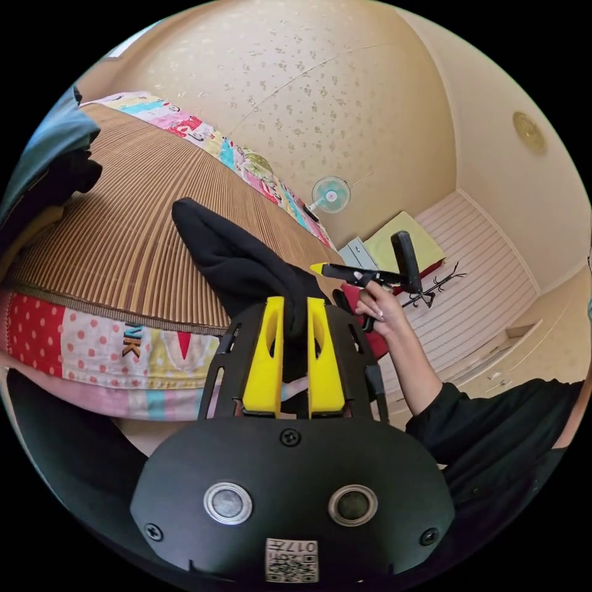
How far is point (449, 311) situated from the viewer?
7.992ft

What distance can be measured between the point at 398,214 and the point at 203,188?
361.3 centimetres

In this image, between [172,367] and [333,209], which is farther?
[333,209]

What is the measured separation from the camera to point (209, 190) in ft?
1.769

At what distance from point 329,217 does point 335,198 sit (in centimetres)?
76.1

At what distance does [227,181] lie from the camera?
719 millimetres

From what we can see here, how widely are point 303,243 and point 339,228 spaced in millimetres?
2125

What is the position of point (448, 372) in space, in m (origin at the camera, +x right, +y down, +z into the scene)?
(2.608, 1.231, 2.210)

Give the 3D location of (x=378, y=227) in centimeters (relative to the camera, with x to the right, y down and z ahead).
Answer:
(158.9, -150.9, 310.7)

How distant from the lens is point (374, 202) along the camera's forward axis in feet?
8.436

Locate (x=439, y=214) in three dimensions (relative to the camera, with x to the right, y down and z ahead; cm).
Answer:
(300.0, -188.2, 271.1)

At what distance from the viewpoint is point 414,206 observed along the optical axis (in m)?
2.806

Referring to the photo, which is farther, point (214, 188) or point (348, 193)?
point (348, 193)

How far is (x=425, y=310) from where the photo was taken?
268.9cm

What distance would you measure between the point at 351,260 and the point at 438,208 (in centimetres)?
243.4

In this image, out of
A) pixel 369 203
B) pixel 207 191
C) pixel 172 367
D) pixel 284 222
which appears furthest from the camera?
pixel 369 203

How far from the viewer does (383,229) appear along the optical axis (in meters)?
3.014

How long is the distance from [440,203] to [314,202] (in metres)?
3.137

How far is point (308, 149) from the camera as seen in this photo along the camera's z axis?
161.0 centimetres

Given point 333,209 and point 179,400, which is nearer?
point 179,400

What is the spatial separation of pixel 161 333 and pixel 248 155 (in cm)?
184.8

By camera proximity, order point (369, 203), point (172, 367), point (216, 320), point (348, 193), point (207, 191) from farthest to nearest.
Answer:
1. point (369, 203)
2. point (348, 193)
3. point (207, 191)
4. point (216, 320)
5. point (172, 367)

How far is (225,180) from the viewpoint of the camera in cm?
70.5
